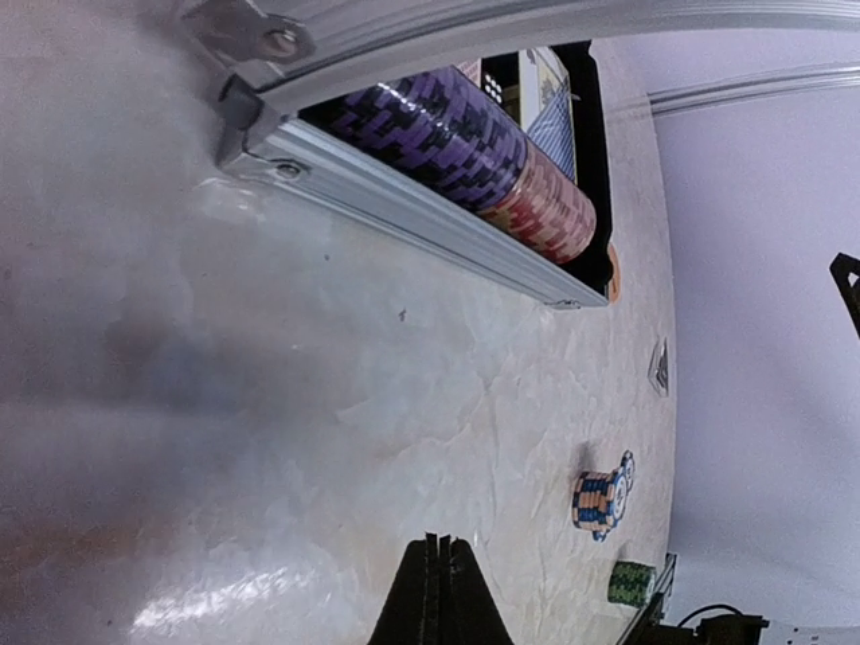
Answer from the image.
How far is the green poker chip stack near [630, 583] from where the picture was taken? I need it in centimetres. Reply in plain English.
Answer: 33.7cm.
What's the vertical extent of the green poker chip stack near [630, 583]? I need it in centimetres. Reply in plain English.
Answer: It's 3.4cm tall.
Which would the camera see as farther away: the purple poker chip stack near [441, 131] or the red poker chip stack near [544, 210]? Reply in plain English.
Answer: The farther one is the red poker chip stack.
